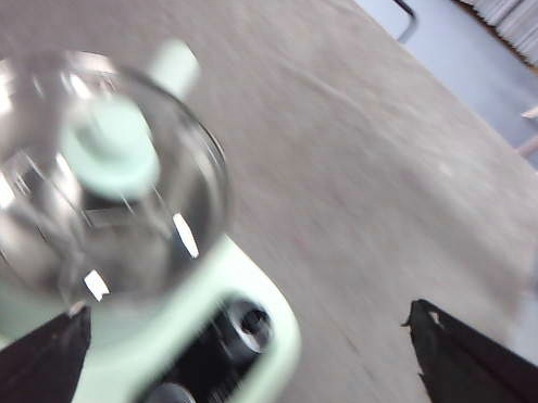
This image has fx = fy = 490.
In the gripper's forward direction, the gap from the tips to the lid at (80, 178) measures 133 millimetres.
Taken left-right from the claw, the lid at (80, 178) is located 87 millimetres left.
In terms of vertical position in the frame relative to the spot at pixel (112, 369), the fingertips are further up.
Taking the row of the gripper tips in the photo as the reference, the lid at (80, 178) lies above it.
